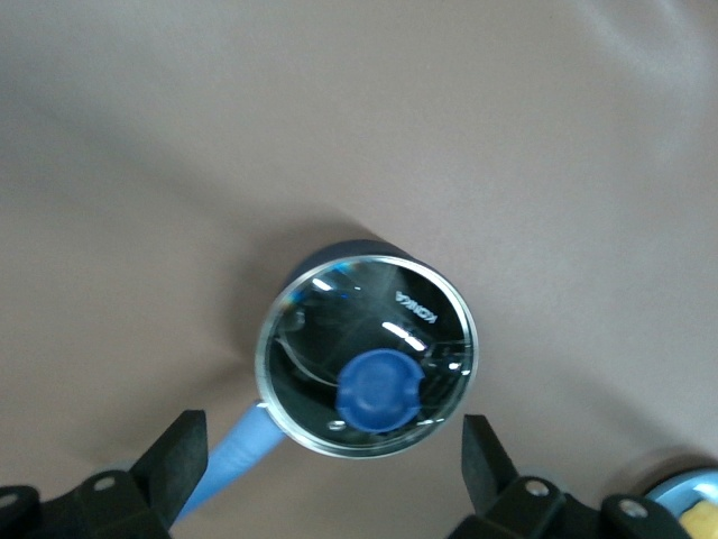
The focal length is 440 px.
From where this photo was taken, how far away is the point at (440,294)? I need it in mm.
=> 335 mm
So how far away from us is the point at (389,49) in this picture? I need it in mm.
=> 360 mm
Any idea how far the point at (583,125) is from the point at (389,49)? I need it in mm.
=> 191 mm
